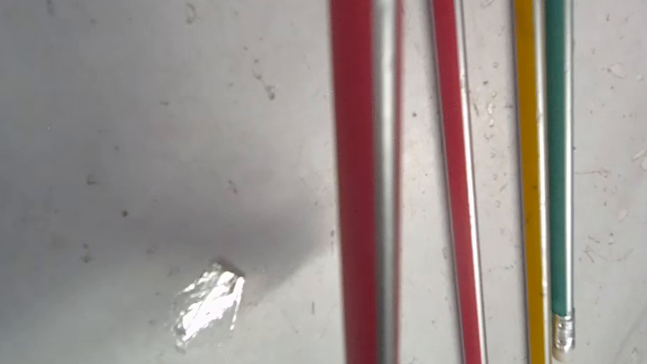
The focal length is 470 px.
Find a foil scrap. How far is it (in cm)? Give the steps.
Pixel: (210, 307)
Edge pixels: (174, 338), (243, 276)
Apparent span = √((243 − 174)² + (338 − 276)²) = 93 px
Real span ≈ 2.0 cm
Depth = focal length × real span ÷ apparent span = 470 × 2.0 ÷ 93 = 10.1 cm
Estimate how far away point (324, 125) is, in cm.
10.8
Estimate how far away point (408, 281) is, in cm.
13.0
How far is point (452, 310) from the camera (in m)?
0.14
